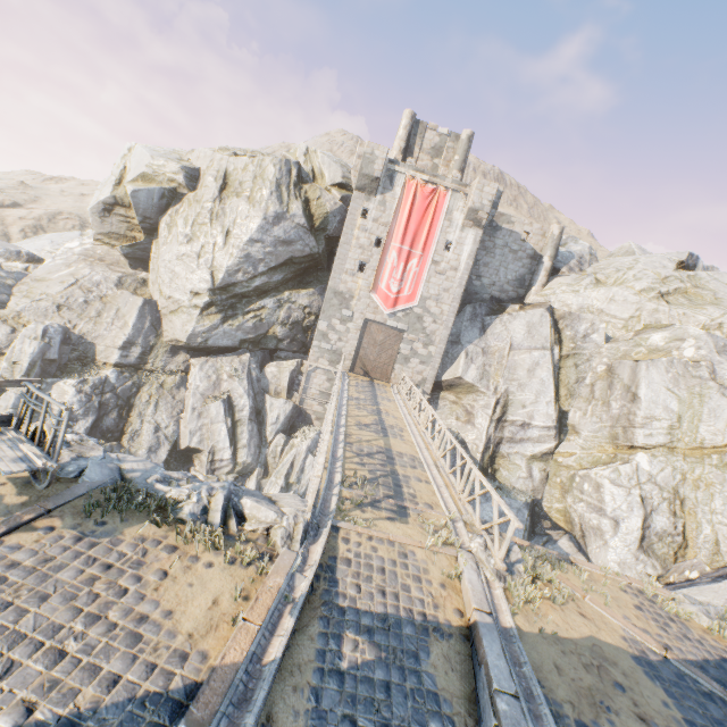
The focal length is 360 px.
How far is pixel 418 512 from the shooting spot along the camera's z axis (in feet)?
30.6

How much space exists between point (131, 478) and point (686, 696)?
10604mm

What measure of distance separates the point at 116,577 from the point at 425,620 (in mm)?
5038

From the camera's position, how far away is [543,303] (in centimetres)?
2695

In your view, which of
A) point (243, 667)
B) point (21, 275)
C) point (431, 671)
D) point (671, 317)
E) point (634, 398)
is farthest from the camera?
point (21, 275)

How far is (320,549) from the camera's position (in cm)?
693

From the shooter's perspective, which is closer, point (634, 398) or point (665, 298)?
point (634, 398)

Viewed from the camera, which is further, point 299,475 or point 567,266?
point 567,266

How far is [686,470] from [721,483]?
4.26ft

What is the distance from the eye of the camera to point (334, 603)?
20.5ft

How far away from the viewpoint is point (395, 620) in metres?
6.29

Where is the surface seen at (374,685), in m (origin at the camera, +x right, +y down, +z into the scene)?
(0.16, 4.68, 5.28)

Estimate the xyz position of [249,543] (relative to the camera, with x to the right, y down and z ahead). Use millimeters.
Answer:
(-2098, 3309, 6680)

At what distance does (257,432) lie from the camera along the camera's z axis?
2397 cm

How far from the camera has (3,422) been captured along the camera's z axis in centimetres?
666

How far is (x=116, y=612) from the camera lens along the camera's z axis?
187 inches

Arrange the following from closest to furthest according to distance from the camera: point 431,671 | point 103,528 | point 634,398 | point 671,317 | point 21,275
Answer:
point 431,671, point 103,528, point 634,398, point 671,317, point 21,275

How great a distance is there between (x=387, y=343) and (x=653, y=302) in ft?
57.1

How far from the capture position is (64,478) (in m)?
6.94

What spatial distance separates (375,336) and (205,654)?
2196 cm

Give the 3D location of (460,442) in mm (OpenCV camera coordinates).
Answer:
(6605, 5369, 24719)

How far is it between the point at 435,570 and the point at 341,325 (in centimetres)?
1924

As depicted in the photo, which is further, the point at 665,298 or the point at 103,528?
the point at 665,298
